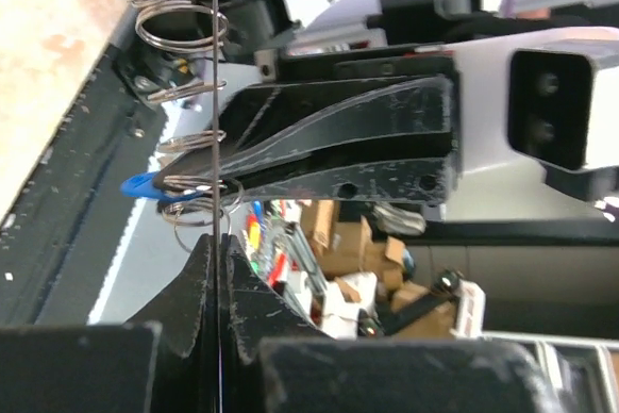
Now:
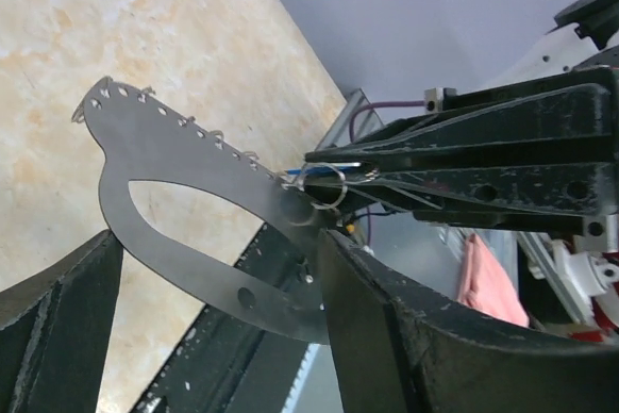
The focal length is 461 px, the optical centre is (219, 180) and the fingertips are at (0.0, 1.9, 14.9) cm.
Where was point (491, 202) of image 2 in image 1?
[351, 198]
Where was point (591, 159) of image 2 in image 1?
[439, 152]
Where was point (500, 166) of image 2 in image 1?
[359, 163]
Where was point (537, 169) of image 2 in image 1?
[393, 164]
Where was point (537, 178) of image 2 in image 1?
[393, 173]
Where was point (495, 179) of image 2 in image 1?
[354, 176]
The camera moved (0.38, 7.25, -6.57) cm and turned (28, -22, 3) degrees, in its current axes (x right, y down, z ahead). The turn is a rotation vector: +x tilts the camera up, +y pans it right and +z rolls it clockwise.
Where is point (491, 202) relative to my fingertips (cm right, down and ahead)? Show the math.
In image 1: (351, 198)
Lens distortion: small
Without the rotation = (351, 198) rotated by (-28, 22, -3) degrees = (641, 473)
Parallax in y = 473 − 202 = 271 px
Pixels from centre = 473 − 180 = 293 px
Depth = (focal length × move down − pixels from centre × move ahead) / parallax = (461 × 7.25 − 293 × (-6.57)) / 271 = (3342.25 − (-1925.01)) / 271 = 5267.26 / 271 = 19.4 cm
Right of the camera ≈ 11.6 cm
Down from the camera ≈ 1.0 cm
Offset = (right, down, depth) − fingertips = (11.6, 1.0, 19.4) − (0.0, 1.9, 14.9) = (11.6, -0.9, 4.5) cm
If I closed now, would that point be between the fingertips? no
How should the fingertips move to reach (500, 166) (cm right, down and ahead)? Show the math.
In image 1: (359, 163)
Lens distortion: small
Without the rotation = (359, 163) rotated by (-28, 22, -3) degrees = (636, 417)
Parallax in y = 417 − 166 = 251 px
Pixels from centre = 417 − 180 = 237 px
Depth = (focal length × move down − pixels from centre × move ahead) / parallax = (461 × 7.25 − 237 × (-6.57)) / 251 = (3342.25 − (-1557.09)) / 251 = 4899.34 / 251 = 19.5 cm
Right of the camera = (x − centre x) × depth / focal length = (500 − 219) × 19.5 / 461 = 11.9 cm
Down from the camera = (y − centre y) × depth / focal length = (166 − 180) × 19.5 / 461 = -0.6 cm
Offset = (right, down, depth) − fingertips = (11.9, -0.6, 19.5) − (0.0, 1.9, 14.9) = (11.9, -2.5, 4.6) cm
If I closed now, would that point be between the fingertips? no
